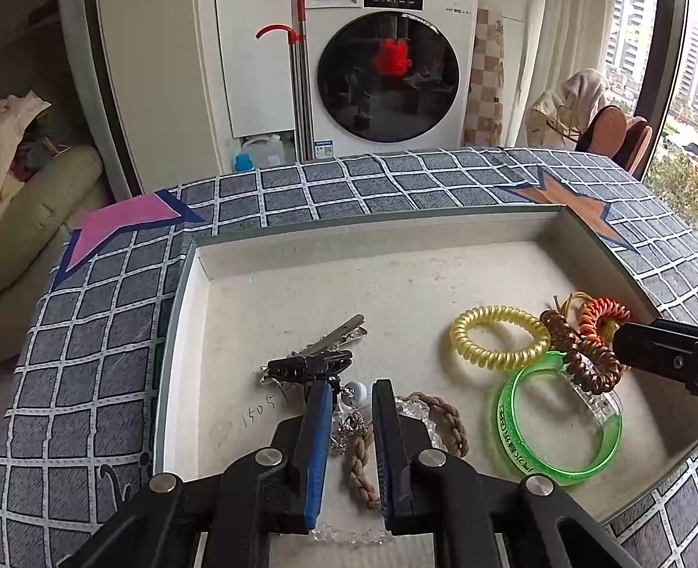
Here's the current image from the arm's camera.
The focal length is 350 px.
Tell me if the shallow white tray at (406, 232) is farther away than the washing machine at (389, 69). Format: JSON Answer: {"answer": false}
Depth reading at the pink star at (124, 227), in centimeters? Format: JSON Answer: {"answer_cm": 29.6}
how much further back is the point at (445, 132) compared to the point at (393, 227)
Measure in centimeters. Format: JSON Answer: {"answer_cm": 98.6}
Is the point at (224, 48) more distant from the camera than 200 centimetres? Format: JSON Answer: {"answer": false}
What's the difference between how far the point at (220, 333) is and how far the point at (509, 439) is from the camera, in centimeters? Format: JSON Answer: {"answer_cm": 6.1}
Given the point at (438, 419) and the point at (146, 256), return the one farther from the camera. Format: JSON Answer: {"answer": "point at (146, 256)"}
